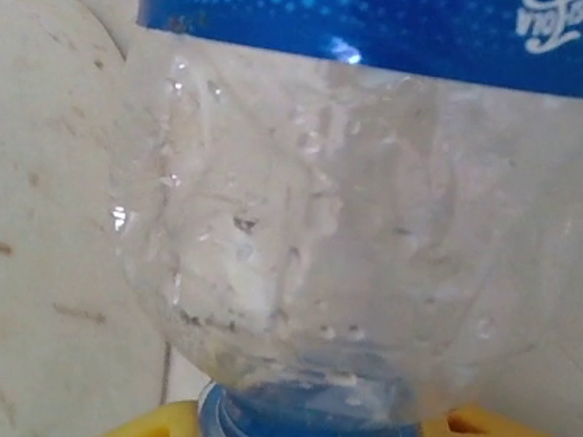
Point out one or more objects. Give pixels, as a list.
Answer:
- clear Pepsi bottle [386, 140]

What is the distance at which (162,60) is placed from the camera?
6.2cm

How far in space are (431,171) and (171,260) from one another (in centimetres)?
2.9

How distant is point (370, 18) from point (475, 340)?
33 millimetres

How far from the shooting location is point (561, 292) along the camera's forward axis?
86 mm

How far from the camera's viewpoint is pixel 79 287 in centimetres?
12.2

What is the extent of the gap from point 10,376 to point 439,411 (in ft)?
0.260

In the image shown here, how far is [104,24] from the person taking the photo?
175 mm

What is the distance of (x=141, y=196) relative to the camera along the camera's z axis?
0.224 ft

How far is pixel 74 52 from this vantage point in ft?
0.476

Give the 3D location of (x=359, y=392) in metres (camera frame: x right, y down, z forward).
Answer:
(0.007, 0.017, 0.062)

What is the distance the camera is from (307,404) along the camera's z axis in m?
0.064

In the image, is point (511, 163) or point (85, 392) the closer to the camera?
point (511, 163)

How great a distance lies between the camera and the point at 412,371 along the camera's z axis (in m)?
0.061

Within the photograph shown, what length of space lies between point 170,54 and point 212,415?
4.7 centimetres

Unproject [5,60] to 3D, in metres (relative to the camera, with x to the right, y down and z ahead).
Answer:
(-0.058, -0.032, 0.125)

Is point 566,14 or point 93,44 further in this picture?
point 93,44

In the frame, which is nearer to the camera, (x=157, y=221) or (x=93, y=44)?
(x=157, y=221)
